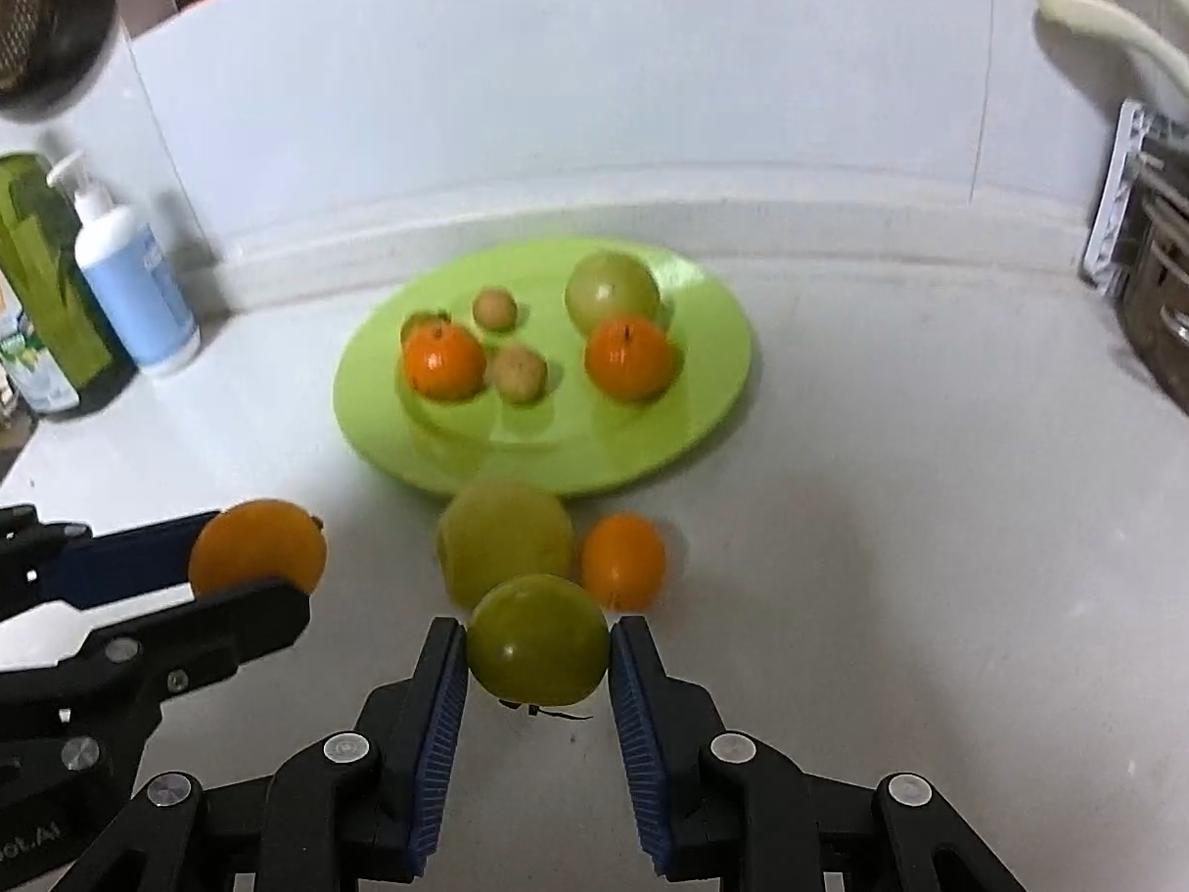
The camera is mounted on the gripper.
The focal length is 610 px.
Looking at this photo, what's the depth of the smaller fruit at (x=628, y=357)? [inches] 10.3 in.
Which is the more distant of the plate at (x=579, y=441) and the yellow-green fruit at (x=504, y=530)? The plate.
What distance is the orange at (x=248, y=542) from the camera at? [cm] 12.9 cm.
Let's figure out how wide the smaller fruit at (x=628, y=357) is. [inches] 1.5 in.
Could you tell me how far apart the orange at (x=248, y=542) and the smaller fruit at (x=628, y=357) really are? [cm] 18.4 cm.
